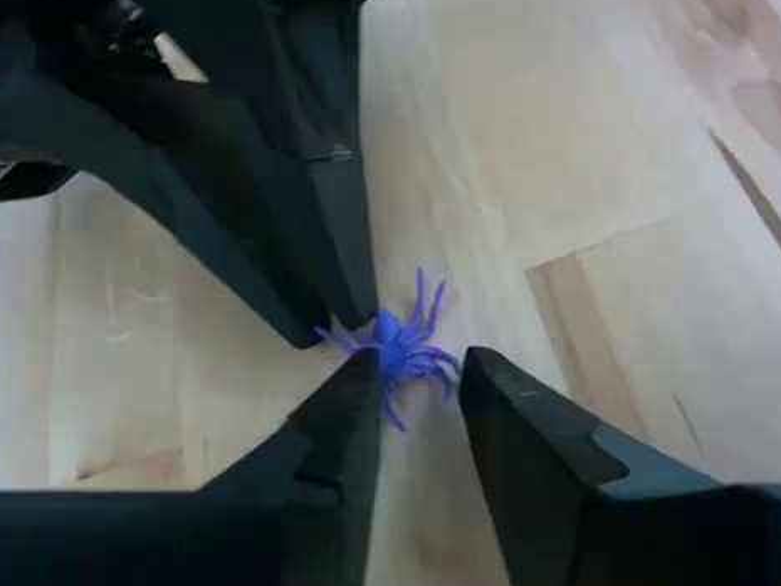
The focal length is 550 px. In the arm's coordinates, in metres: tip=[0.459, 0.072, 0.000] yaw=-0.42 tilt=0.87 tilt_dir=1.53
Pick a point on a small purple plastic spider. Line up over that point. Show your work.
Small purple plastic spider: at (397, 348)
Spot straight below the gripper: (441, 386)
Offset right in the image ≈ -0.008 m
Offset up in the image ≈ 0.008 m
Image right, in the arm's axes = (cos(yaw), sin(yaw)) = (cos(-0.42), sin(-0.42)) = (0.913, -0.408)
Image up, in the arm's axes = (-sin(yaw), cos(yaw)) = (0.408, 0.913)
Move = offset right × image right + offset up × image up = -0.008 × (0.913, -0.408) + 0.008 × (0.408, 0.913) = (-0.004, 0.011) m
Goal = tip + move = (0.459, 0.072) + (-0.004, 0.011) = (0.455, 0.083) m
Length of the move = √((-0.004)² + 0.011²) = 0.012 m
Lined up before moving (within 0.02 m)? 0.012 < 0.02, so yes
